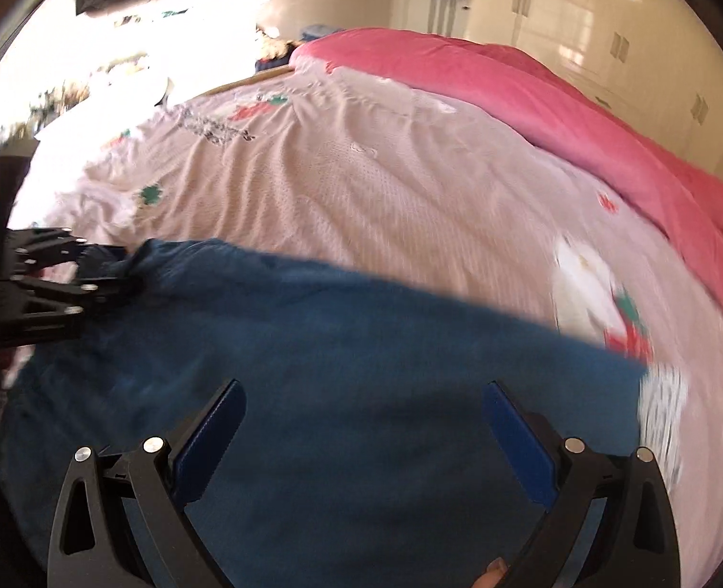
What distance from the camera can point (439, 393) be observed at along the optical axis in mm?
140

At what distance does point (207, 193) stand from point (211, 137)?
15.5cm

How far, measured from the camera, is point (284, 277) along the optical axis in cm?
17.5

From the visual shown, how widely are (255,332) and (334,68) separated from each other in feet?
2.020

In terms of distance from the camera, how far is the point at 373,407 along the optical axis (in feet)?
0.447

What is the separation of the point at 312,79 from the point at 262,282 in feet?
1.926

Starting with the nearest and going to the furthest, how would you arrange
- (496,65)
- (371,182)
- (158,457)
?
1. (158,457)
2. (371,182)
3. (496,65)

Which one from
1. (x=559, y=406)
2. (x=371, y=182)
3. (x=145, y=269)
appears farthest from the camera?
(x=371, y=182)

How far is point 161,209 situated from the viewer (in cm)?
23.8

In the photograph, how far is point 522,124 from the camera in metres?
0.367

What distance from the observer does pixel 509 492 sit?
0.107 metres

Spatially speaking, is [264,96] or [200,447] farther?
[264,96]

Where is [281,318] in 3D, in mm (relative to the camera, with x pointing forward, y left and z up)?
(166, 46, -14)

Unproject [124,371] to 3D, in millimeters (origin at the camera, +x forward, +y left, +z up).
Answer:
(132, 147, -46)

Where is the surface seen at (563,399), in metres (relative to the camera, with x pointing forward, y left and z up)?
(0.138, -0.122, -0.063)

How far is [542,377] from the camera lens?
0.477 feet

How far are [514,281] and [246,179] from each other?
26.0 cm

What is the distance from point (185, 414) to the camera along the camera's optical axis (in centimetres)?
12.3

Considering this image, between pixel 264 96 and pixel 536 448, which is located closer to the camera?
pixel 536 448

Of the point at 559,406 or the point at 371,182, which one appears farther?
the point at 371,182

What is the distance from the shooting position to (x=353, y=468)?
11.7 cm

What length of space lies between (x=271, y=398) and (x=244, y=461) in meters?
0.036

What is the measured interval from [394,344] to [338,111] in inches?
14.40
